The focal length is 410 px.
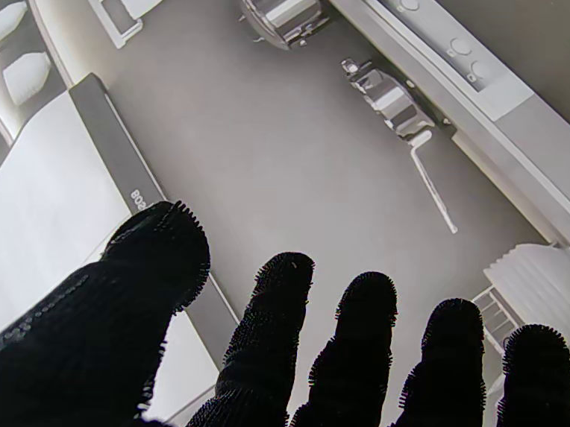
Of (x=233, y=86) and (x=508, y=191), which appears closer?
(x=508, y=191)

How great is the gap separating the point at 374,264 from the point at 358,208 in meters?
0.07

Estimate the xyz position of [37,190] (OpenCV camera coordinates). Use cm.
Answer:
(-37.6, -3.5, 65.0)

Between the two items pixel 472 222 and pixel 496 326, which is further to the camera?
pixel 472 222

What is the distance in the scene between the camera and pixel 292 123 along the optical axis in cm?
53.2

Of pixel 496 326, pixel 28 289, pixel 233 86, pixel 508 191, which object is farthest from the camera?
pixel 28 289

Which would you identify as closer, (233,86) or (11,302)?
(233,86)

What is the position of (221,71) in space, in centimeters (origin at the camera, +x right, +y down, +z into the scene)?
(-8.9, -20.0, 59.3)

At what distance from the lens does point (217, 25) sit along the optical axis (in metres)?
0.62

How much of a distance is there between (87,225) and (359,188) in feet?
1.26

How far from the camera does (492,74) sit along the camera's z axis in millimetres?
471

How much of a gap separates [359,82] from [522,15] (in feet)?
0.65

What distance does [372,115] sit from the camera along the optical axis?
502 mm

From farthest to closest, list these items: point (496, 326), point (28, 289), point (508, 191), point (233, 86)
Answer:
point (28, 289), point (233, 86), point (508, 191), point (496, 326)

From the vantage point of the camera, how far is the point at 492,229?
0.42 metres

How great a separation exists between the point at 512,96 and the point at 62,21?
0.73 metres

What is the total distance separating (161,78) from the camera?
0.62 m

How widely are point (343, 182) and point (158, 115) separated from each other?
0.29 meters

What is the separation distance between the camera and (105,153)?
610 mm

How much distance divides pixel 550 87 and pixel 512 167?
8.9cm

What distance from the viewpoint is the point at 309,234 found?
48.0 centimetres

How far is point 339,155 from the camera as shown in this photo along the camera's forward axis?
49.8 cm

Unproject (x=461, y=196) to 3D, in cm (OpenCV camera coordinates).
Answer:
(19.6, -1.9, 44.0)
